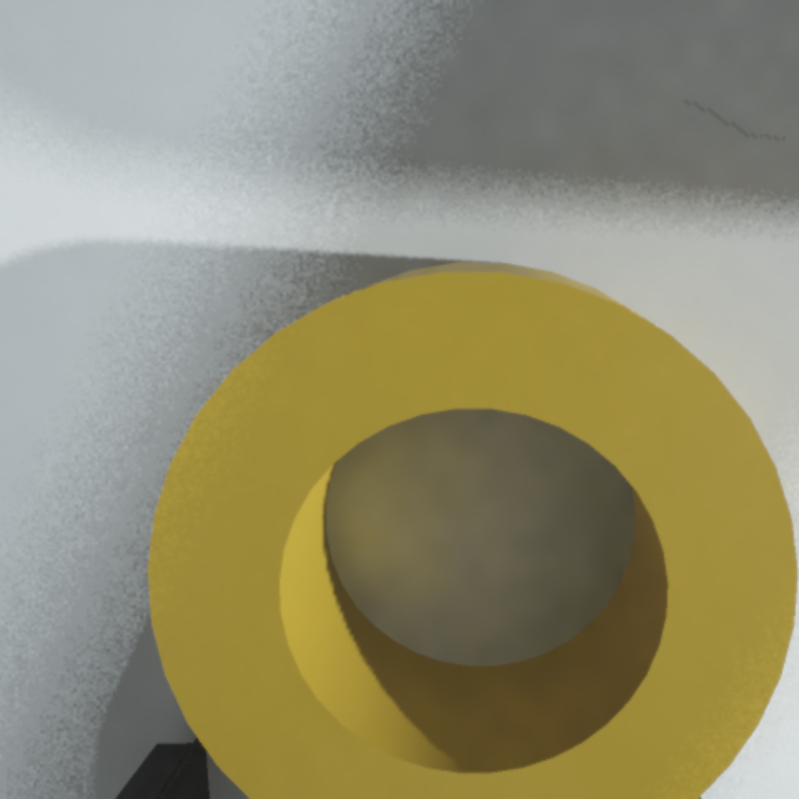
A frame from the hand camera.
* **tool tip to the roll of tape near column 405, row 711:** 0.017 metres
